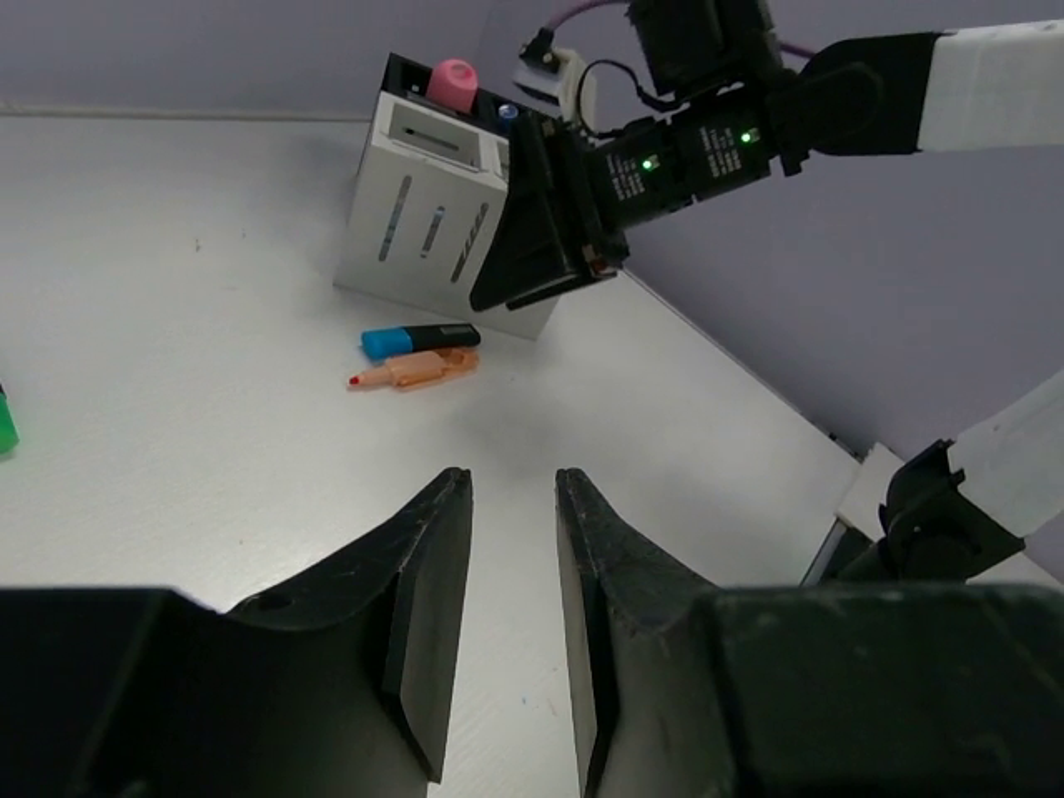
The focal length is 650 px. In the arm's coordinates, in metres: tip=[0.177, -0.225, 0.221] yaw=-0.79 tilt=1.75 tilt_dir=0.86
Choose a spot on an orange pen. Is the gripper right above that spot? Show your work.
Orange pen: at (419, 369)
Going straight down, the gripper lands: below the image
Error right in the image ~ -0.005 m
Error up in the image ~ 0.289 m
Image right, in the arm's axes = (cos(yaw), sin(yaw)) = (cos(-0.79), sin(-0.79)) = (0.704, -0.710)
Image up, in the arm's axes = (-sin(yaw), cos(yaw)) = (0.710, 0.704)
Move = error right * image right + error up * image up = -0.005 * (0.704, -0.710) + 0.289 * (0.710, 0.704) = (0.202, 0.207) m
New position = tip + move = (0.177, -0.225) + (0.202, 0.207) = (0.379, -0.018) m
Distance to move = sqrt(0.202**2 + 0.207**2) = 0.289 m
Lined up (within 0.02 m)? 0.289 >= 0.02, so no
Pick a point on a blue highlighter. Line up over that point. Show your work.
Blue highlighter: at (383, 344)
Going straight down, the gripper lands: below the image
Error right in the image ~ -0.035 m
Error up in the image ~ 0.301 m
Image right, in the arm's axes = (cos(yaw), sin(yaw)) = (cos(-0.79), sin(-0.79)) = (0.704, -0.710)
Image up, in the arm's axes = (-sin(yaw), cos(yaw)) = (0.710, 0.704)
Move = error right * image right + error up * image up = -0.035 * (0.704, -0.710) + 0.301 * (0.710, 0.704) = (0.189, 0.237) m
New position = tip + move = (0.177, -0.225) + (0.189, 0.237) = (0.366, 0.012) m
Distance to move = sqrt(0.189**2 + 0.237**2) = 0.303 m
Lined up before the move (within 0.02 m)? 0.303 >= 0.02, so no
